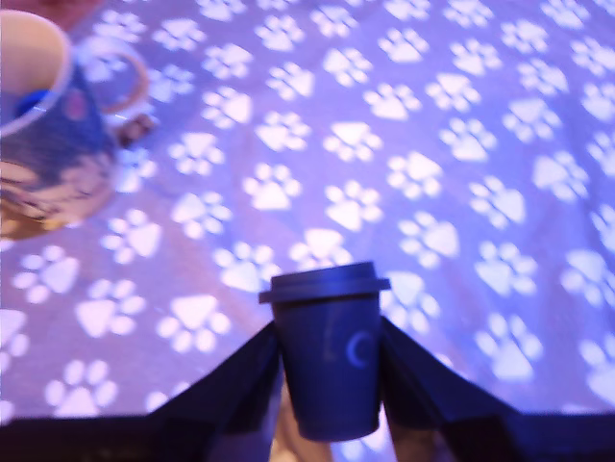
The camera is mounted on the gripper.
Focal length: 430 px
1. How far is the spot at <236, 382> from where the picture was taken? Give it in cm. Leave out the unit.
8.9
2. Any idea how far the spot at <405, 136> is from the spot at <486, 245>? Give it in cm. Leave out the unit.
8.4
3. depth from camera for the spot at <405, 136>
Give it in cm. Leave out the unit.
27.2
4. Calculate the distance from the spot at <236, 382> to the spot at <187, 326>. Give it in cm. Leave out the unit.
14.1
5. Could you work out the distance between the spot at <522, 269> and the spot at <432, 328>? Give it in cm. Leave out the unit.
6.0
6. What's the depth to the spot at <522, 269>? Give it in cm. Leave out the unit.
23.2
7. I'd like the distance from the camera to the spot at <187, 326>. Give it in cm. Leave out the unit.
22.1
